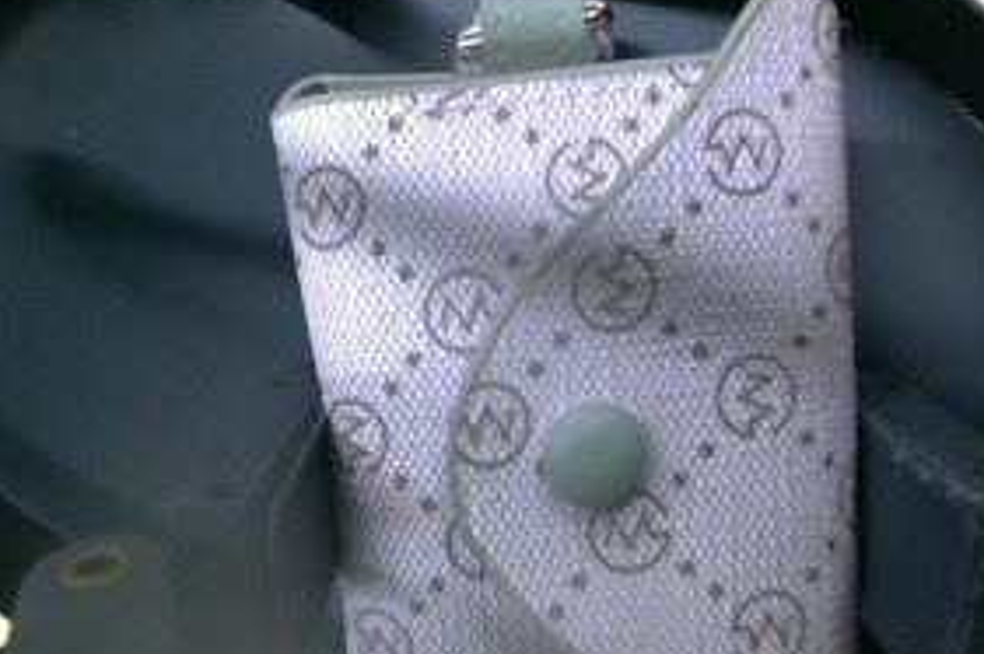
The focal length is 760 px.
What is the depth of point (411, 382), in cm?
7.8
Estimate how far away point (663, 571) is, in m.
0.079
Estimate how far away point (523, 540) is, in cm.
7.9
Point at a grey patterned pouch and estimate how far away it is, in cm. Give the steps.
Pixel: (576, 438)
Endpoints: (332, 413), (853, 383)
Size in the image = sqrt((853 - 332)^2 + (413 - 383)^2) = 522 px
True size: about 5.5 cm
Distance = focal length * true size / size in the image = 760 * 5.5 / 522 = 8.0 cm
